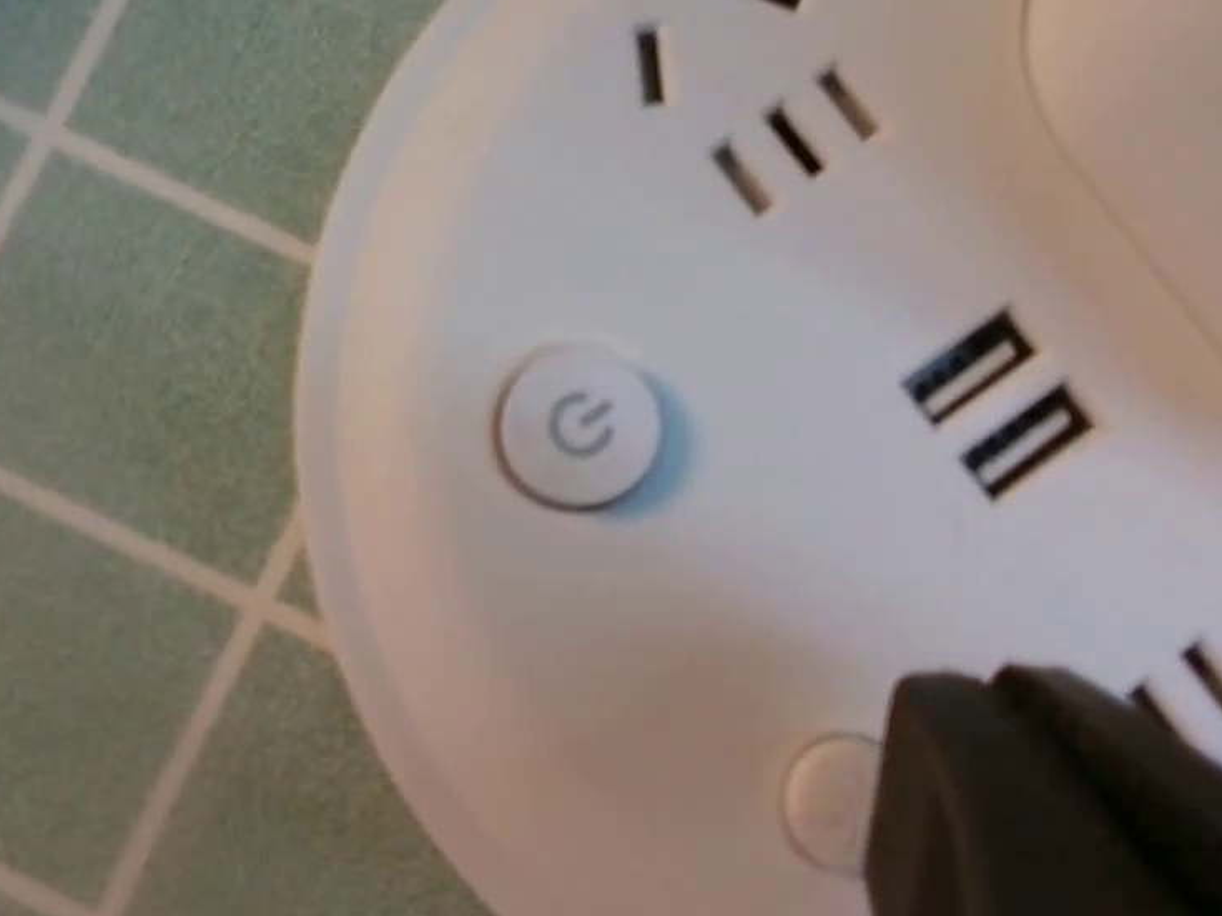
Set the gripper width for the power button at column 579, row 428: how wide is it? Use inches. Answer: About 0.6 inches.
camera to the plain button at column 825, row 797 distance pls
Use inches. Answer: About 5.4 inches.
